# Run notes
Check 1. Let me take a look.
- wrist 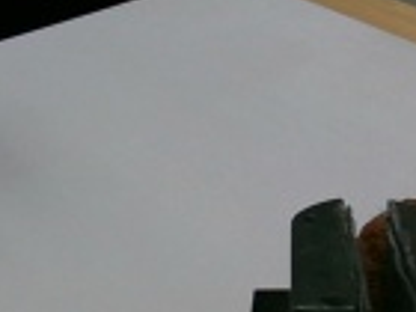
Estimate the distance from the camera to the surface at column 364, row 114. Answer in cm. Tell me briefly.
About 39.5 centimetres.
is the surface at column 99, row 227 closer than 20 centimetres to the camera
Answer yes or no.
no
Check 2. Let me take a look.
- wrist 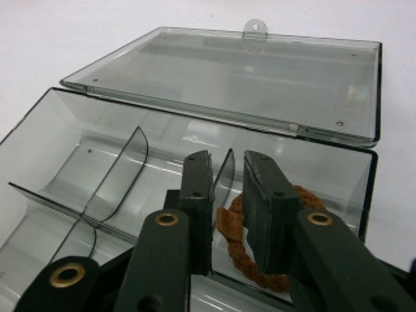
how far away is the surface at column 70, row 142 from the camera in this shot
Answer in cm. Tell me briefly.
Estimated at 19.6 centimetres.
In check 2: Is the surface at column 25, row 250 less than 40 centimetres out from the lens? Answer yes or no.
yes
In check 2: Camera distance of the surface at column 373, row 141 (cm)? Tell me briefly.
Looks like 11.4 centimetres.
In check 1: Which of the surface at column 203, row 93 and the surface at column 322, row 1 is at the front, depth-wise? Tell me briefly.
The closer one is the surface at column 203, row 93.
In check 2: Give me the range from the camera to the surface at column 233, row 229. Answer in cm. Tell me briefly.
Close to 13.2 centimetres.
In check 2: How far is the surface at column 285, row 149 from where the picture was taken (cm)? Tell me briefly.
I'd say 13.2 centimetres.
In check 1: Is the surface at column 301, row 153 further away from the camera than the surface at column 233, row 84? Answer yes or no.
no
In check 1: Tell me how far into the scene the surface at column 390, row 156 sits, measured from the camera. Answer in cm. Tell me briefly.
Maybe 35.5 centimetres.
